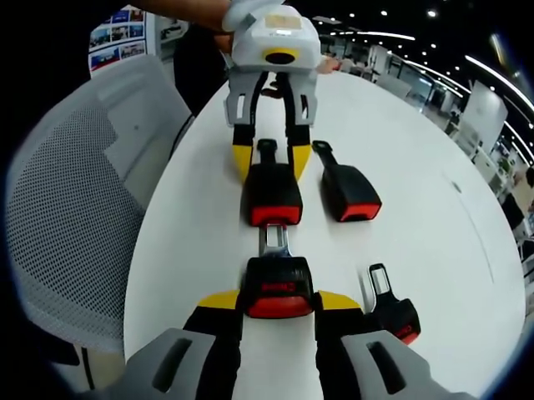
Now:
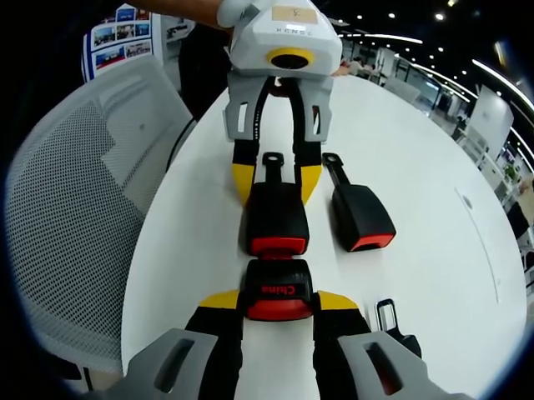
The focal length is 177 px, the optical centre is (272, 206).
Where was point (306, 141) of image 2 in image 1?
[296, 124]
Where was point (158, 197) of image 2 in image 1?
[162, 181]
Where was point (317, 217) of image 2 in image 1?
[309, 194]
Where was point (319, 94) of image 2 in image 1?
[306, 85]
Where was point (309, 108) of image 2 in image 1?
[298, 97]
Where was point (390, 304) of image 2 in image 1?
[382, 268]
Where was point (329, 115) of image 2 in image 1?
[316, 102]
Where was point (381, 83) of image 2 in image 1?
[374, 80]
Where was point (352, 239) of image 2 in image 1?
[341, 210]
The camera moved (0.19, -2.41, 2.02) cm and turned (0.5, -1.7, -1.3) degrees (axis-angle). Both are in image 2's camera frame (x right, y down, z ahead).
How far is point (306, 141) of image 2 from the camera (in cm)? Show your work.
Match in image 1: (296, 124)
Lens distortion: too large to triangulate
Depth by eye ~ 16.0 cm
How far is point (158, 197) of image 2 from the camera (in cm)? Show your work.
Match in image 1: (162, 181)
Lens distortion: too large to triangulate
Depth by eye ~ 19.6 cm
